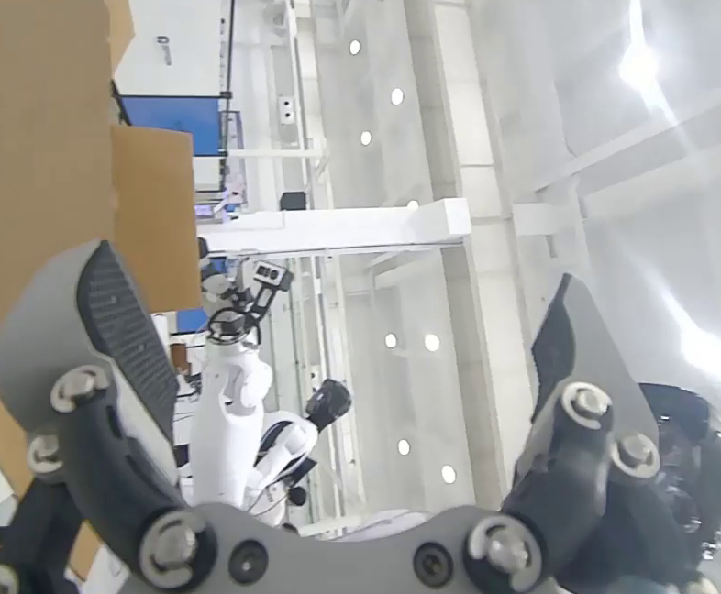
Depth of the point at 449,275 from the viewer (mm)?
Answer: 6198 millimetres
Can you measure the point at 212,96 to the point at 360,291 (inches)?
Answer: 163.6 inches
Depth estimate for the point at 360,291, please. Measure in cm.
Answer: 721.4 centimetres
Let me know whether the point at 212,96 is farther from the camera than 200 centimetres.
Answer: Yep
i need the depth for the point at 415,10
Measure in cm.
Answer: 562.0 centimetres
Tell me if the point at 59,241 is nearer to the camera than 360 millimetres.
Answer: Yep
